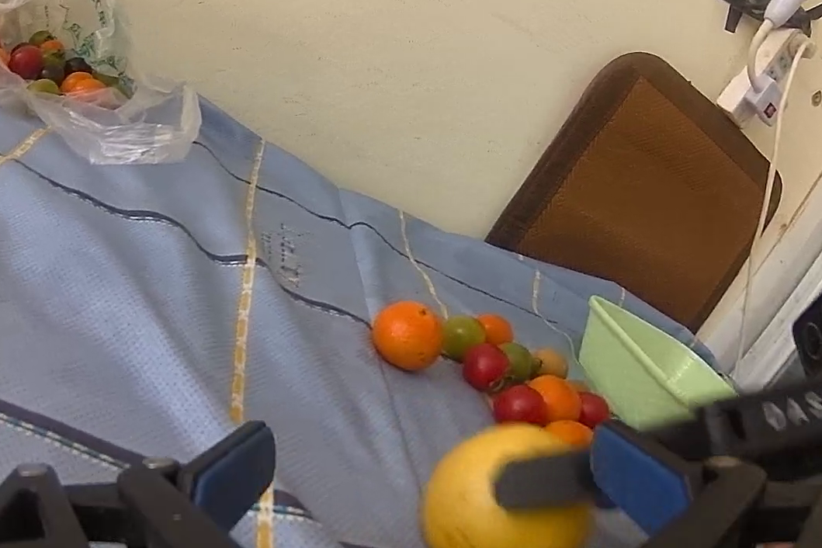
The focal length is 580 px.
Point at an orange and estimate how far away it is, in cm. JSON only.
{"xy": [408, 334], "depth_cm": 29.9}
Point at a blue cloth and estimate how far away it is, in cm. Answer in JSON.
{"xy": [71, 330], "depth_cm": 18.1}
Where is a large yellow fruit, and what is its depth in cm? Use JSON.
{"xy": [494, 547], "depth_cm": 18.0}
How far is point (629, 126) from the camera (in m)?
0.588
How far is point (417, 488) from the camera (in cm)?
22.8
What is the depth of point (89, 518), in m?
0.078
